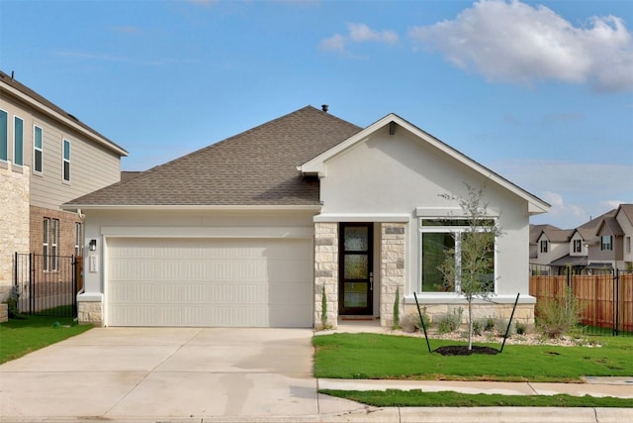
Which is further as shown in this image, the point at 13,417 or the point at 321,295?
the point at 321,295

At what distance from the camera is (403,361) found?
12.0 m

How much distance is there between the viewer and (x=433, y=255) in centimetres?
1697

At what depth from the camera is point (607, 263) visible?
195 ft

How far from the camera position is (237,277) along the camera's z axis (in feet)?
57.2

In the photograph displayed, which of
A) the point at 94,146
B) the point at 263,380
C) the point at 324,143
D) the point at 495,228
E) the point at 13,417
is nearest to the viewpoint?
the point at 13,417

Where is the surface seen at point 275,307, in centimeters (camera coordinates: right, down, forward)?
(-103, 242, 1738)

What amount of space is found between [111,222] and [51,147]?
7843mm

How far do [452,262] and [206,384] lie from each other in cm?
665

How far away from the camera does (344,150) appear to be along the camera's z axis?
17016 millimetres

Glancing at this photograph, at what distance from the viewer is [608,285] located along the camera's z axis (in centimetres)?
1972

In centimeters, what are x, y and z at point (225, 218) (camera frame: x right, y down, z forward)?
(-231, 17, 1741)

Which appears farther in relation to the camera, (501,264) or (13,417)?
(501,264)

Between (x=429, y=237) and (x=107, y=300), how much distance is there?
8283 mm

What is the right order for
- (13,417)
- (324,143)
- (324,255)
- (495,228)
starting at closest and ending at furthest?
1. (13,417)
2. (495,228)
3. (324,255)
4. (324,143)

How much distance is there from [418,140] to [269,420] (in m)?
10.0

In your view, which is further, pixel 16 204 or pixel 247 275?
pixel 16 204

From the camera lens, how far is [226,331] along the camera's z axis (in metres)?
16.7

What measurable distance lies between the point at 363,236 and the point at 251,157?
3.88 m

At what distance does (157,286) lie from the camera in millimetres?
17516

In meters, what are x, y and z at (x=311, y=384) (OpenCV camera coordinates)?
(-0.08, 2.62, 10.45)

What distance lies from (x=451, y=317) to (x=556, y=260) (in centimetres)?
6244

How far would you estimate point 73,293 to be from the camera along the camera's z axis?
818 inches
